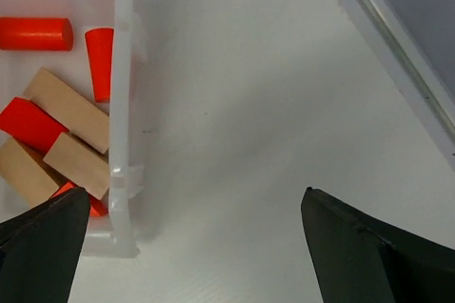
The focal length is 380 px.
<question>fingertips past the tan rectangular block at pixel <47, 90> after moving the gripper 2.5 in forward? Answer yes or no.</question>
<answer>No.</answer>
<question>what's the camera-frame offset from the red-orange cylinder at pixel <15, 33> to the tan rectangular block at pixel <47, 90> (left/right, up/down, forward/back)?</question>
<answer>Right: 0.8 in / down: 1.6 in / forward: 0.2 in.</answer>
